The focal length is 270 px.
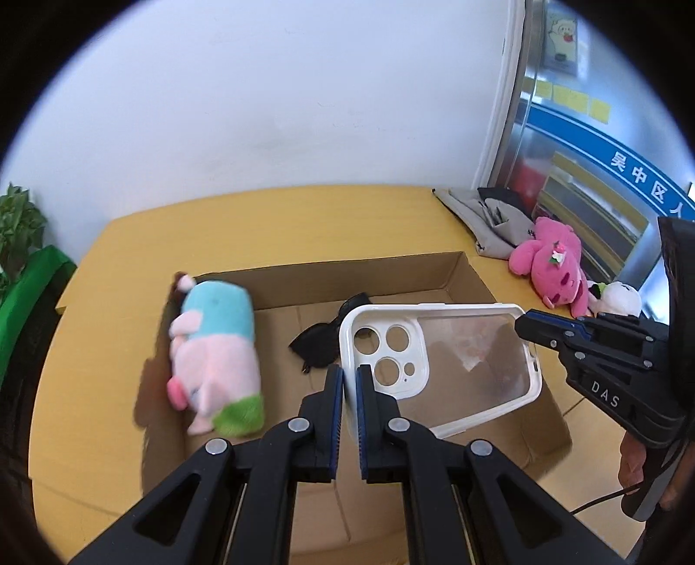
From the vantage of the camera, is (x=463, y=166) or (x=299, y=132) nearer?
(x=299, y=132)

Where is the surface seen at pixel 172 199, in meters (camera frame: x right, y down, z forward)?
(-0.538, -0.310, 0.640)

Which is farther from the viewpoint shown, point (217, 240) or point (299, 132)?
point (299, 132)

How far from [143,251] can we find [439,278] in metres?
0.644

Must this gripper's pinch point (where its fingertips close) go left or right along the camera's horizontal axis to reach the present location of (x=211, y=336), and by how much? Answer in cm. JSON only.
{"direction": "left", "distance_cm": 13.9}

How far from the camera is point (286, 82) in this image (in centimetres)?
50.6

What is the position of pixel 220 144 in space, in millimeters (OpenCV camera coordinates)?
(-352, -430, 580)

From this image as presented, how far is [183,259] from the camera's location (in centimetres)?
47.4

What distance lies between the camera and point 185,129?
510mm

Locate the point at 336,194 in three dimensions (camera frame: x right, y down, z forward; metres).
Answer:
(-0.036, -0.301, 0.715)

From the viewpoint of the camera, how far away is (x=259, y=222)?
584mm

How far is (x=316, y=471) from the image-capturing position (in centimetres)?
6.3

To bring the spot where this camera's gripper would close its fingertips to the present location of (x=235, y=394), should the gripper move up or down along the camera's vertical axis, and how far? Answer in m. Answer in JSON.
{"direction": "down", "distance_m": 0.054}

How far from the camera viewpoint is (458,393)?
0.146m

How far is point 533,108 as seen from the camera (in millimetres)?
588

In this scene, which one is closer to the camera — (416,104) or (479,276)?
(479,276)

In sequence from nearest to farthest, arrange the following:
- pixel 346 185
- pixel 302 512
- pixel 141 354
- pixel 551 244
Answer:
pixel 302 512, pixel 141 354, pixel 551 244, pixel 346 185

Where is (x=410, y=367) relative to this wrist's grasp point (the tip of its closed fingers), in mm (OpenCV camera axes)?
(33, 1, 8)

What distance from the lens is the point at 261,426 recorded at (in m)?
0.249

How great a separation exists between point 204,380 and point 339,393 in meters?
0.179

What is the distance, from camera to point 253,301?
373 millimetres

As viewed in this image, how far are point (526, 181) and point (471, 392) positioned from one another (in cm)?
100.0

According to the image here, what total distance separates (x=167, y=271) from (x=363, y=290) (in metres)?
0.388

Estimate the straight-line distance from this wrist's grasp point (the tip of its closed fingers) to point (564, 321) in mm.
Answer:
156

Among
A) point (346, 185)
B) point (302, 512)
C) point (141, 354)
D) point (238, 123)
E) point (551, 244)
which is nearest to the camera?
point (302, 512)

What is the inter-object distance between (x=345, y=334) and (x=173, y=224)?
2.203 ft

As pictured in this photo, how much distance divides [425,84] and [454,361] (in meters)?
0.815
